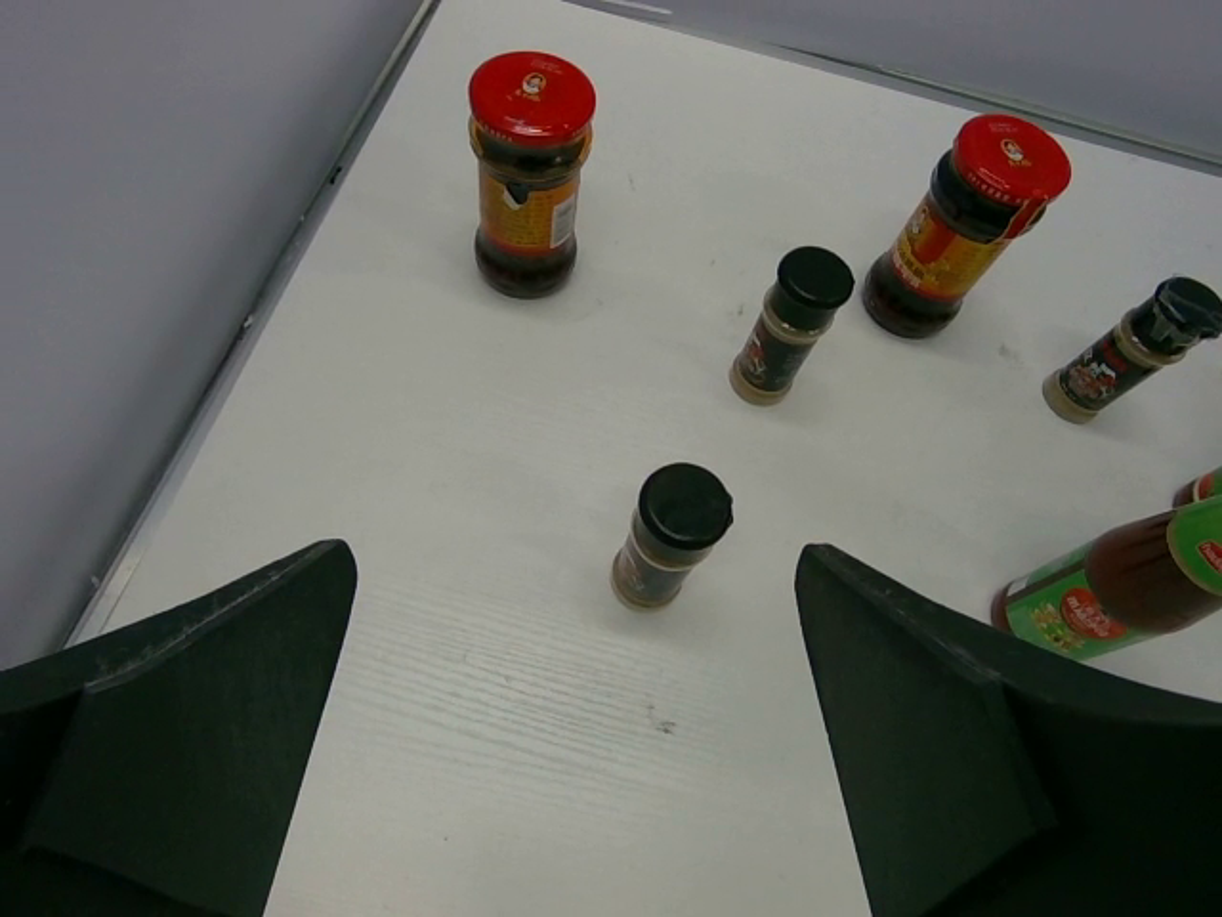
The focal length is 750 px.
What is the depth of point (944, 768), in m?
0.086
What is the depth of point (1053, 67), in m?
0.634
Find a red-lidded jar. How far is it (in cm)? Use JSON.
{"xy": [531, 100], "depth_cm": 38.0}
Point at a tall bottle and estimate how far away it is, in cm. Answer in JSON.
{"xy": [1142, 581], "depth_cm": 33.0}
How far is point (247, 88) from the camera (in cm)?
44.4
